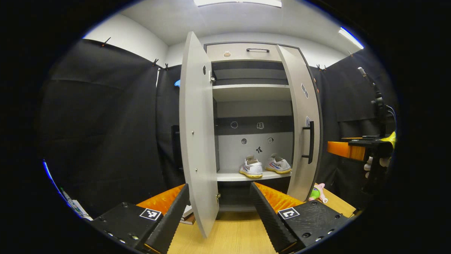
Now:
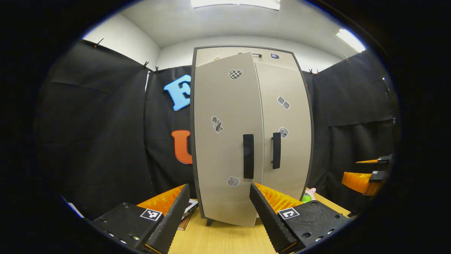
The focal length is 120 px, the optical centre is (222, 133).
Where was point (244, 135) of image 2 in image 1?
moved
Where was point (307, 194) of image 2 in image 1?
[316, 189]
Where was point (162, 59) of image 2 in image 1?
[171, 56]
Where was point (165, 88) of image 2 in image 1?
[176, 84]
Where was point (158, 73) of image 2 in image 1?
[168, 70]
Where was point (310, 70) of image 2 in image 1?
[318, 66]
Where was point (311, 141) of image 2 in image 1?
[320, 134]
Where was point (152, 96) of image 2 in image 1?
[163, 92]
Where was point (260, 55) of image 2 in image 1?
[267, 51]
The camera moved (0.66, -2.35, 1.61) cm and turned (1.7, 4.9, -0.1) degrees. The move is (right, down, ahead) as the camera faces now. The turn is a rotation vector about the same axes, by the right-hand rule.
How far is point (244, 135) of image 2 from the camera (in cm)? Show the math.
Match in image 1: it moved, so can't triangulate
Depth by eye ≈ 35.7 cm
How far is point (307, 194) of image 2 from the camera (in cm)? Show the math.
Match in image 1: (316, 189)
Lens distortion: too large to triangulate
Depth by eye ≈ 51.5 cm
